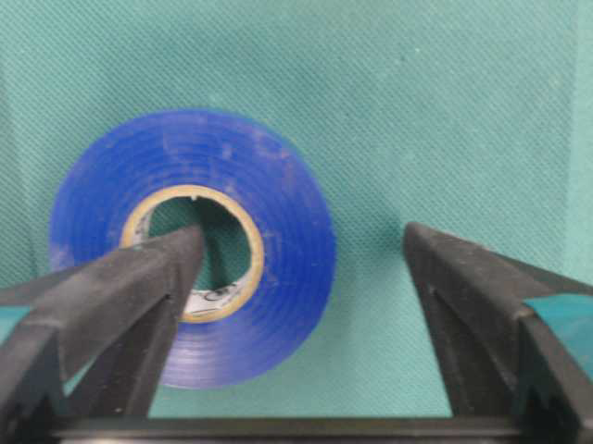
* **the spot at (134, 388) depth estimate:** 126mm
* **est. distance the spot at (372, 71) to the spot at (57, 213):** 92mm
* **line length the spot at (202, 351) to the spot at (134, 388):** 32mm
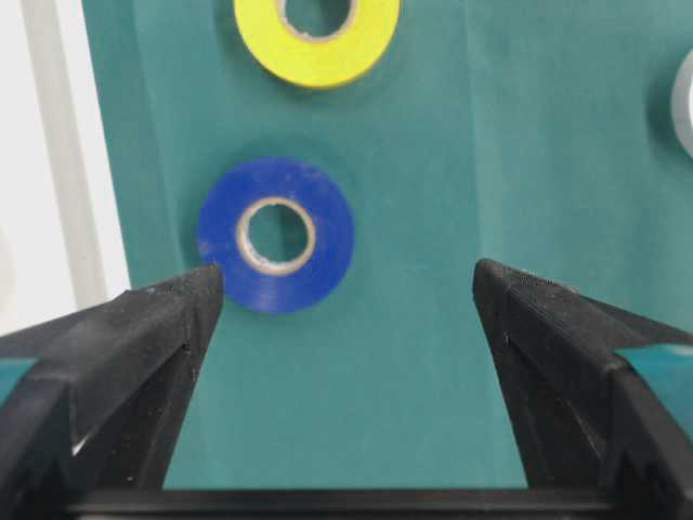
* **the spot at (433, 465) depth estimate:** 362mm
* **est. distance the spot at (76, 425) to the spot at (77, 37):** 245mm
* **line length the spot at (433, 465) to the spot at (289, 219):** 150mm
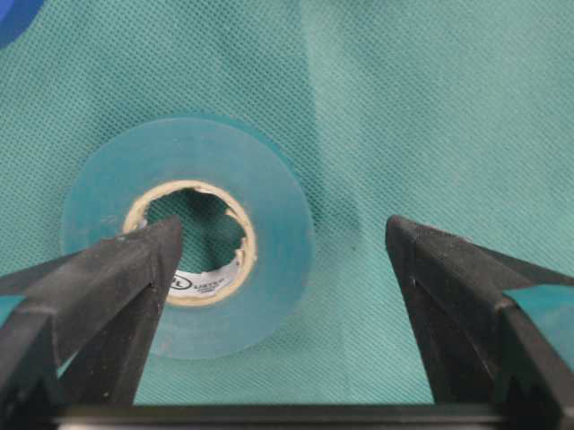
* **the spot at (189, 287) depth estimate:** 169mm
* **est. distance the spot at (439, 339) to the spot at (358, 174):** 60mm
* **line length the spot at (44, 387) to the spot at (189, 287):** 82mm
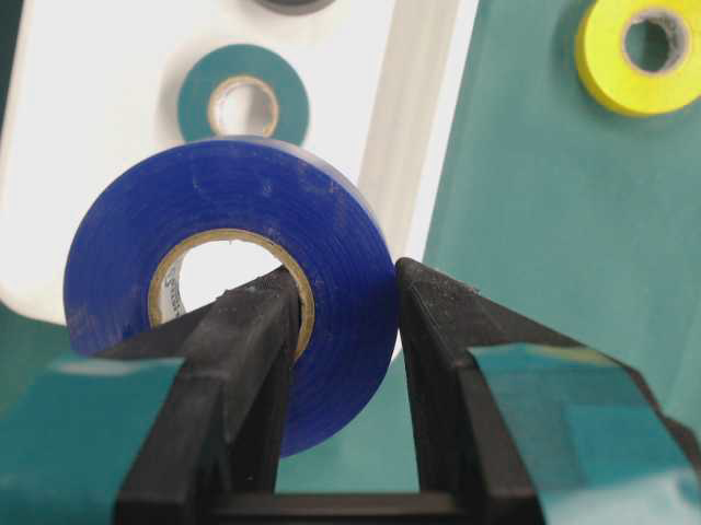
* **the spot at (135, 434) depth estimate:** 76mm
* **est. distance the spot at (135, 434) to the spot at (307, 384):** 85mm
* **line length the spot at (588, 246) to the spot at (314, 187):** 292mm
